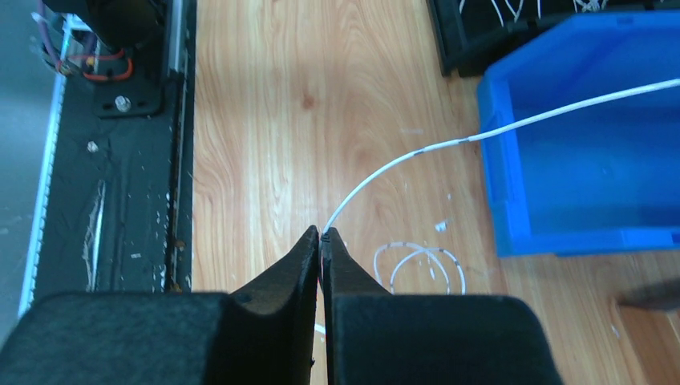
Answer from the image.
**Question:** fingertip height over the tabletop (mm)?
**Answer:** approx. 159 millimetres

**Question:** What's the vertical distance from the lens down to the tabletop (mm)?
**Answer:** approx. 308 millimetres

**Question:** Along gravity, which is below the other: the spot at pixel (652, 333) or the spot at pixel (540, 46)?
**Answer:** the spot at pixel (652, 333)

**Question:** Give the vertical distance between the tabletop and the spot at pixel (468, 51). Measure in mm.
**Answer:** approx. 50 millimetres

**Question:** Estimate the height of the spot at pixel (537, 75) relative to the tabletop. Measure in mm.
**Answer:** approx. 63 millimetres

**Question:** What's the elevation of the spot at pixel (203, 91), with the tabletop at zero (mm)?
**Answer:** approx. 0 millimetres

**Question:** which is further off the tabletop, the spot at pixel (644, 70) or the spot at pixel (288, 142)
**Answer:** the spot at pixel (644, 70)

